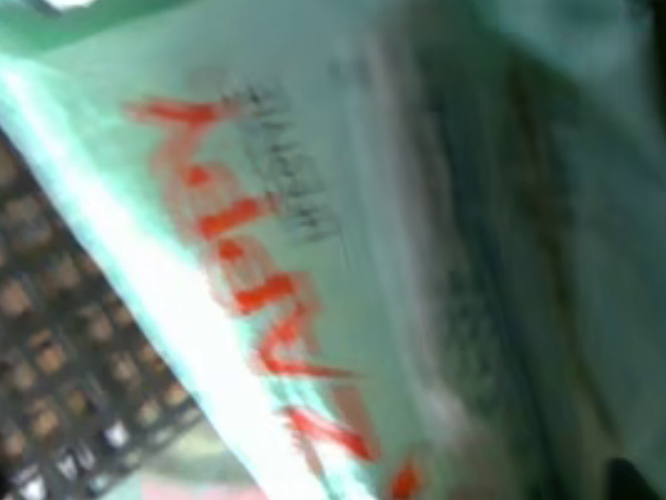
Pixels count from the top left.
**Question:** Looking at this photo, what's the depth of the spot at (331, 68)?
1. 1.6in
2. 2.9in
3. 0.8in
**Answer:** 2

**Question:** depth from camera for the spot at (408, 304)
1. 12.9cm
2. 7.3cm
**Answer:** 2

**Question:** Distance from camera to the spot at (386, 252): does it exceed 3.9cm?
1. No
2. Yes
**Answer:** 2

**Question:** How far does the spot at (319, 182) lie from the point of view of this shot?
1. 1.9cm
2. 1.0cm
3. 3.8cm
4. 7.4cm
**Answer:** 4

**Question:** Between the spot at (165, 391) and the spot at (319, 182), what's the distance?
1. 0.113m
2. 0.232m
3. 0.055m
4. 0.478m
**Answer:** 4

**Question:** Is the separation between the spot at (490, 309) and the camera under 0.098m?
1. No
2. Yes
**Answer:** 2

